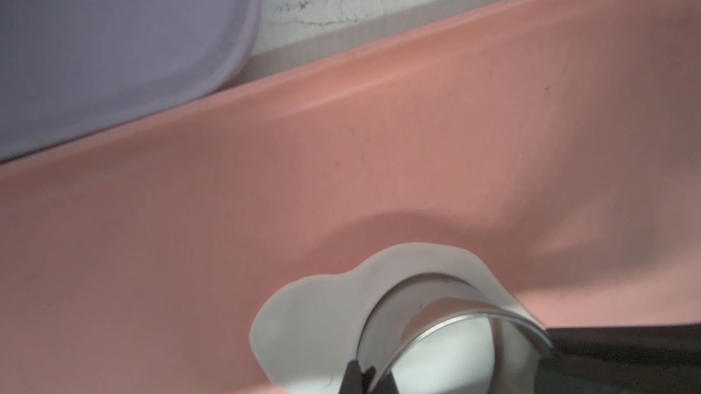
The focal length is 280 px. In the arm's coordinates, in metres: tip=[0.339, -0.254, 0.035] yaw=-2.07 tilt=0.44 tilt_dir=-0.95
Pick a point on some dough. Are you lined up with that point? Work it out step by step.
Dough: pixel (300, 317)
Spot straight below the gripper: (340, 335)
Error right in the image ≈ -0.014 m
Error up in the image ≈ 0.005 m
Image right, in the arm's axes = (cos(yaw), sin(yaw)) = (cos(-2.07), sin(-2.07)) = (-0.479, -0.878)
Image up, in the arm's axes = (-sin(yaw), cos(yaw)) = (0.878, -0.479)
Move = error right * image right + error up * image up = -0.014 * (-0.479, -0.878) + 0.005 * (0.878, -0.479) = (0.011, 0.010) m
New position = tip + move = (0.339, -0.254) + (0.011, 0.010) = (0.350, -0.244) m
Length of the move = sqrt(0.011^2 + 0.010^2) = 0.015 m
Lined up (within 0.02 m)? 0.015 < 0.02, so yes
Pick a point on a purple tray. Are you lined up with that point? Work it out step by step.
Purple tray: pixel (105, 29)
Spot straight below the gripper: (340, 335)
Error right in the image ≈ -0.077 m
Error up in the image ≈ 0.105 m
Image right, in the arm's axes = (cos(yaw), sin(yaw)) = (cos(-2.07), sin(-2.07)) = (-0.479, -0.878)
Image up, in the arm's axes = (-sin(yaw), cos(yaw)) = (0.878, -0.479)
Move = error right * image right + error up * image up = -0.077 * (-0.479, -0.878) + 0.105 * (0.878, -0.479) = (0.129, 0.017) m
New position = tip + move = (0.339, -0.254) + (0.129, 0.017) = (0.468, -0.237) m
Length of the move = sqrt(0.129^2 + 0.017^2) = 0.130 m
Lined up (within 0.02 m)? 0.130 >= 0.02, so no
